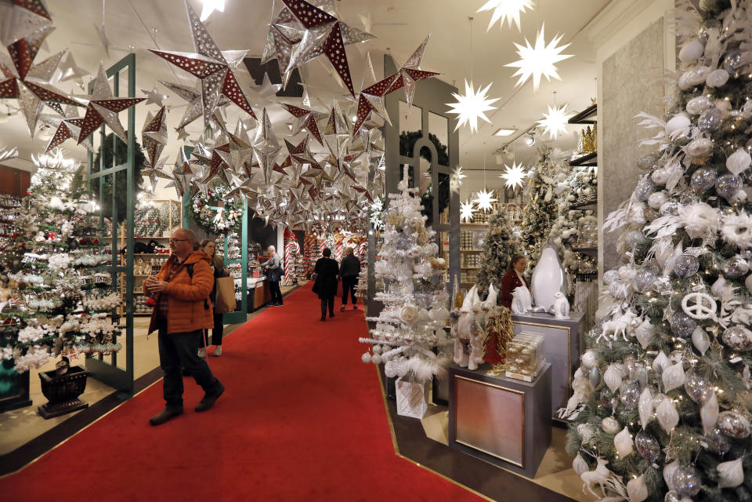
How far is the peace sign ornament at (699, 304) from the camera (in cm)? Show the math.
Edge pixels: (681, 306), (717, 306)
Real span ≈ 16.4 cm
Span in the image = 717 − 681 = 36 px
Focal length ≈ 350 px
Distance = focal length × real span / span in the image = 350 × 16.4 / 36 = 159.4 cm
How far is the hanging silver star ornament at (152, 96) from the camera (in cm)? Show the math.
Edge pixels: (141, 90), (165, 104)
Real span ≈ 24.2 cm
Span in the image = √((165 − 141)² + (104 − 90)²) = 28 px
Distance = focal length × real span / span in the image = 350 × 24.2 / 28 = 302.5 cm
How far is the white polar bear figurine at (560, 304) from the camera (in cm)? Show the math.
Edge pixels: (562, 292), (560, 319)
Real span ≈ 23.8 cm
Span in the image = √((562 − 560)² + (319 − 292)²) = 27 px
Distance = focal length × real span / span in the image = 350 × 23.8 / 27 = 308.5 cm
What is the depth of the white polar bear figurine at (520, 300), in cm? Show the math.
Edge pixels: (522, 286), (522, 314)
Real span ≈ 27.2 cm
Span in the image = 314 − 286 = 28 px
Distance = focal length × real span / span in the image = 350 × 27.2 / 28 = 340.0 cm
